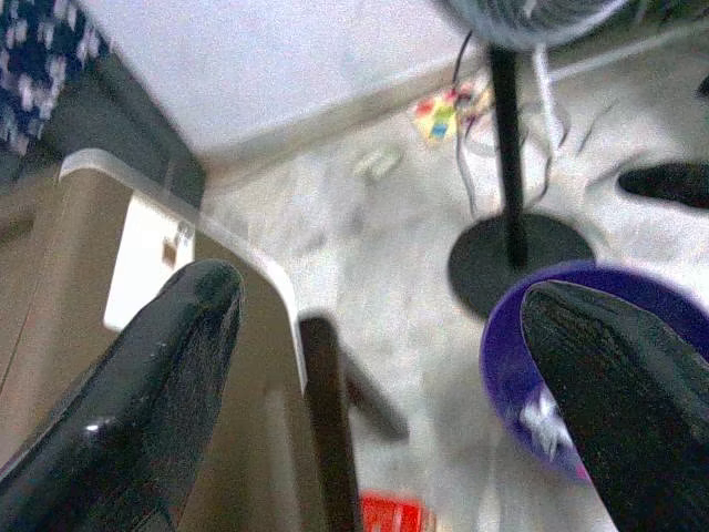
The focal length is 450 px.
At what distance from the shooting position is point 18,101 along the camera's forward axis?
2.411 feet

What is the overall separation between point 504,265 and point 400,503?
494 mm

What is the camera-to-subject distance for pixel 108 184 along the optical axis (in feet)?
0.924

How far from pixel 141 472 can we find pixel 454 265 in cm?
93.2

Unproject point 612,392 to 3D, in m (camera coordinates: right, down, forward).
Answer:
(0.041, 0.020, 0.072)

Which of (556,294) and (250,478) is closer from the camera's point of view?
(556,294)

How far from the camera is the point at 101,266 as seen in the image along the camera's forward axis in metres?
0.245

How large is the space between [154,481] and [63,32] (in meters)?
1.077

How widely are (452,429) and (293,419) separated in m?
0.561

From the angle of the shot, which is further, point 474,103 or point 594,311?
point 474,103

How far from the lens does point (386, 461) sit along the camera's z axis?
0.813 meters

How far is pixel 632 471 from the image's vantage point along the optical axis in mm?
68

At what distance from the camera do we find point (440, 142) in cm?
119.7

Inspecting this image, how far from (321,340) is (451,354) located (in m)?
0.453

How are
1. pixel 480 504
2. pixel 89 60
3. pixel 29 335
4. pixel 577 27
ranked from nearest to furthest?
pixel 29 335 < pixel 577 27 < pixel 480 504 < pixel 89 60

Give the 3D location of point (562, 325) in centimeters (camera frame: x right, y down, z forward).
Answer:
(4.0, 1.2, 8.8)

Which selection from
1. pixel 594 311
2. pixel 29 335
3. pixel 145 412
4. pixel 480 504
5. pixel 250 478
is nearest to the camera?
pixel 145 412

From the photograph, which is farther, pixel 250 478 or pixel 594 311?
pixel 250 478

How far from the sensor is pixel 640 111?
1.060m

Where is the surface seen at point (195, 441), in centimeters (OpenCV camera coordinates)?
(-2.8, 3.0, 7.7)

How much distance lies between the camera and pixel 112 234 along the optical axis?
263 millimetres

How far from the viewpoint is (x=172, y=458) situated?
67 millimetres
